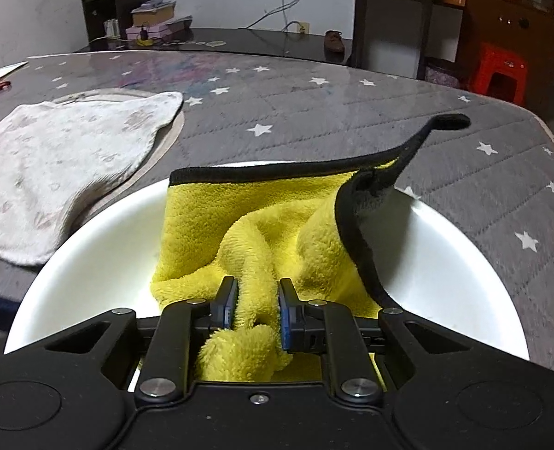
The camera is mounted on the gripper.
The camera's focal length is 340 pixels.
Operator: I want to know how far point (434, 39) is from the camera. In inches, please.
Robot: 66.8
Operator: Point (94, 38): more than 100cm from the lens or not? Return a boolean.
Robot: True
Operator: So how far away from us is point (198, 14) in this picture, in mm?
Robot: 2147
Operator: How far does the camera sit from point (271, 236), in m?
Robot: 0.142
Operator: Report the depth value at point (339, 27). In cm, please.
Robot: 192.3
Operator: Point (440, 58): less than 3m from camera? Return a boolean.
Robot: True
